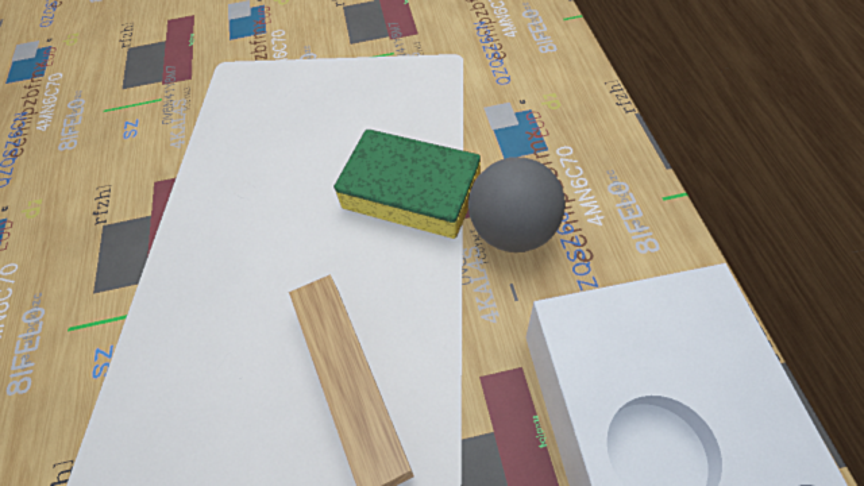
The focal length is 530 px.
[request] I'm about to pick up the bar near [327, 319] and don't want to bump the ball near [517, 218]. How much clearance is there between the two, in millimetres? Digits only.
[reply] 103
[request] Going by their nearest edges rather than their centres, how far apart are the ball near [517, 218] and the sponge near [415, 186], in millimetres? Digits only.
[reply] 5
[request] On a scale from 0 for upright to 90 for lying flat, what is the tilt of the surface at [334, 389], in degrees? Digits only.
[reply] 90
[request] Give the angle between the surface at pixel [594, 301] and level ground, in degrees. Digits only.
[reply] 0
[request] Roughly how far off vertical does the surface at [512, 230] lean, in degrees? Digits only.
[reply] 24
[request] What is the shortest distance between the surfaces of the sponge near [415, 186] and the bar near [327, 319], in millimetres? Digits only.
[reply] 65
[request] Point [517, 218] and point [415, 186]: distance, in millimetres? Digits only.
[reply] 88
